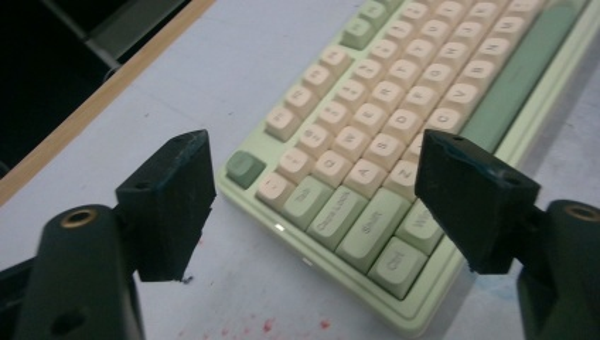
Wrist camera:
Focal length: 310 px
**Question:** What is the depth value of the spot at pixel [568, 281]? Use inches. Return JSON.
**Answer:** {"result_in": 2.2}

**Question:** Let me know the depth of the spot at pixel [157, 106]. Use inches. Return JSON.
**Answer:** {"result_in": 12.3}

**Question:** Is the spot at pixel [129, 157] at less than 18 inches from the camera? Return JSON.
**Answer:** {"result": true}

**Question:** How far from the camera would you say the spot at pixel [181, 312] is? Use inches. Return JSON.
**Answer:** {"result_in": 7.4}

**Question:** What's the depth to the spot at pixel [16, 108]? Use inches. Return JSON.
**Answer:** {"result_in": 51.6}

